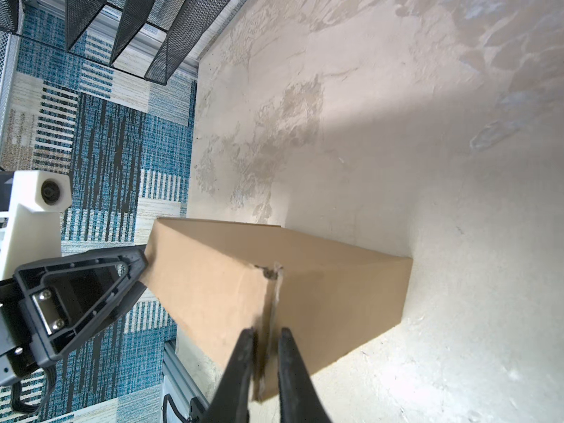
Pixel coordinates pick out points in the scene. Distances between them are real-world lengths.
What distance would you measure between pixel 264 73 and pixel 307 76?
0.345ft

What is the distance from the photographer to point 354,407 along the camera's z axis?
225mm

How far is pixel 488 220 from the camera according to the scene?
168mm

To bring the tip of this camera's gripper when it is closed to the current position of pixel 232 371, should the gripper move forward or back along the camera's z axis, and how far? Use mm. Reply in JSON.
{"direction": "back", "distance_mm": 24}

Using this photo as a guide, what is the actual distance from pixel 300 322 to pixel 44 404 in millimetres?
715

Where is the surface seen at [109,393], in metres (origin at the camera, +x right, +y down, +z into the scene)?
(-0.419, 0.412, 0.552)

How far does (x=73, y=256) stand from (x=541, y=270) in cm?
30.3

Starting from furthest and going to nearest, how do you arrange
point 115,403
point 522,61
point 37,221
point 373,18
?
point 115,403 → point 373,18 → point 37,221 → point 522,61

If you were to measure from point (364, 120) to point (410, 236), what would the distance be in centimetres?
11.3

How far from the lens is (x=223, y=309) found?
112 millimetres

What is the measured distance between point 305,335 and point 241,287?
0.036 metres

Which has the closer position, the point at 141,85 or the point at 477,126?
the point at 477,126

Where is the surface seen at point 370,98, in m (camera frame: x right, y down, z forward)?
(0.085, -0.103, 0.237)

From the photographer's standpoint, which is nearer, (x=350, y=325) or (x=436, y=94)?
(x=350, y=325)

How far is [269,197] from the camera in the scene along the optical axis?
34.3 centimetres

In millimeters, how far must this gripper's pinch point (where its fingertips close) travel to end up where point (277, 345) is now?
6

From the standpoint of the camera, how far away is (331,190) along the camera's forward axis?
263mm

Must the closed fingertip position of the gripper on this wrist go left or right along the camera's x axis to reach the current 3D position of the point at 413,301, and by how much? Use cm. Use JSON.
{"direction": "right", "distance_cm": 11.1}

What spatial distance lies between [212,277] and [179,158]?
62.6 cm

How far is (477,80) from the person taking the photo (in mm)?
177

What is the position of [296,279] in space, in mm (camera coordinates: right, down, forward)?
(6, 27, 101)

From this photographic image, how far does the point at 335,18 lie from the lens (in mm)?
278

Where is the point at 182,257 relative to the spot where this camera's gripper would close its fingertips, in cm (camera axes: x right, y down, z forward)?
(-5.7, -2.2, 5.5)

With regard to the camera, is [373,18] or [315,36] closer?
[373,18]

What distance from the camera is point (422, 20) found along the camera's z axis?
207 millimetres

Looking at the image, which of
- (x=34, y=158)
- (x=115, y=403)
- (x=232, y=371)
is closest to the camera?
(x=232, y=371)

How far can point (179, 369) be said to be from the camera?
1.761 feet
